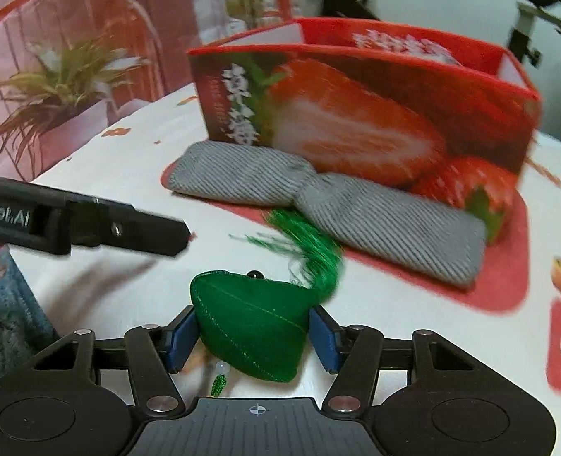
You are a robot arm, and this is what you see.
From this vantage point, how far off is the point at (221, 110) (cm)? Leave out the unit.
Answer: 28.8
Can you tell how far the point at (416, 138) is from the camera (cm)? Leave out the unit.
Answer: 19.6
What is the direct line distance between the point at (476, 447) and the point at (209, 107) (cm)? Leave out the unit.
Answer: 32.4
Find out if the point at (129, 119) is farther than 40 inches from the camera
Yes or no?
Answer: No
